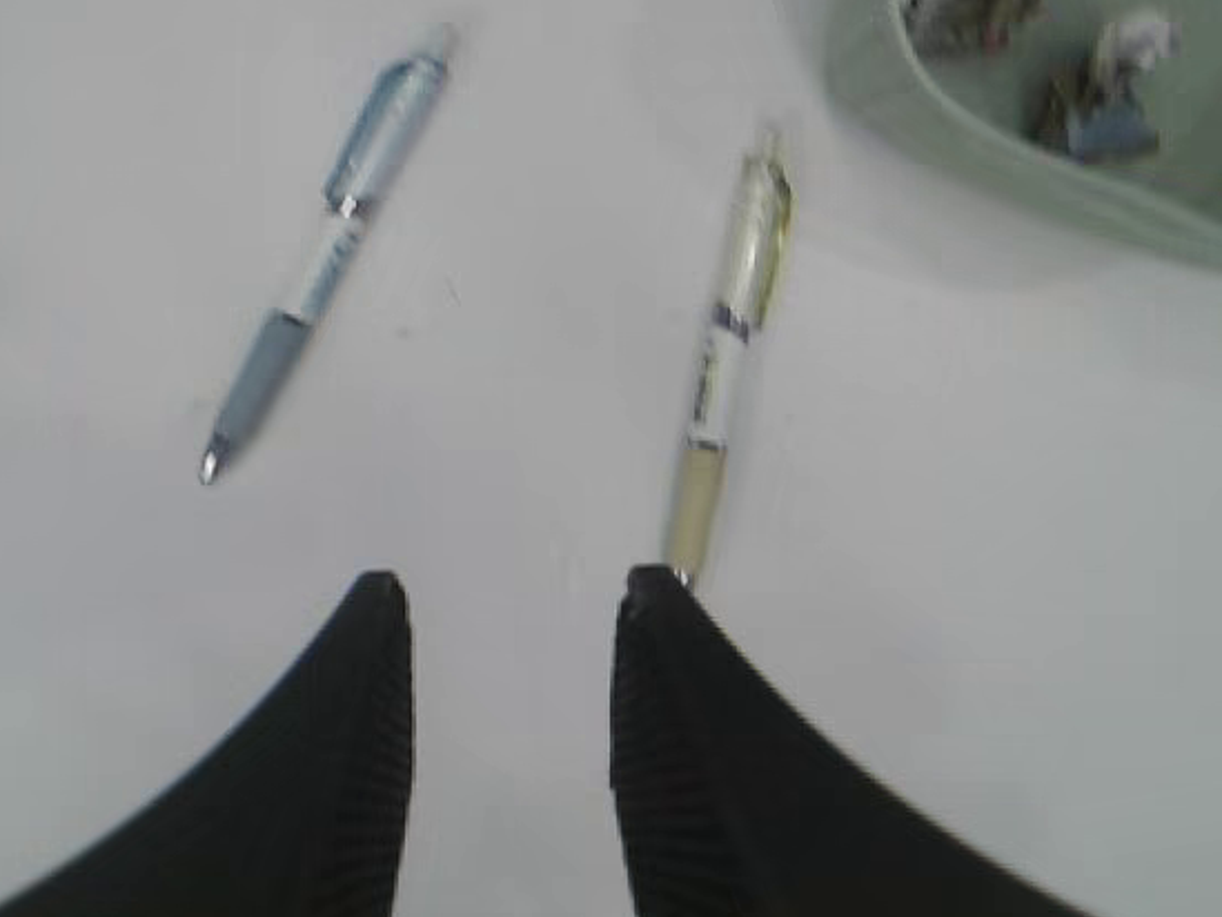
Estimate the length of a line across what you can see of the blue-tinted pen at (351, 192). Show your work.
Real size ≈ 14.9 cm
Endpoints: (200, 481), (441, 24)
Apparent size = √((441 - 200)² + (481 - 24)²) = 517 px
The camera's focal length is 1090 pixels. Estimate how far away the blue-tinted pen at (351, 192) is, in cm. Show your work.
Distance = focal length · real size / apparent size = 1090 · 14.9 / 517 = 31.4 cm
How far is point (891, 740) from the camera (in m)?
0.33
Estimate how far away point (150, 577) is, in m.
0.33
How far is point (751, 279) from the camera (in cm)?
30.8
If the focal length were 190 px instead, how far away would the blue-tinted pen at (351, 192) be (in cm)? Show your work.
Distance = focal length · real size / apparent size = 190 · 14.9 / 517 = 5.5 cm
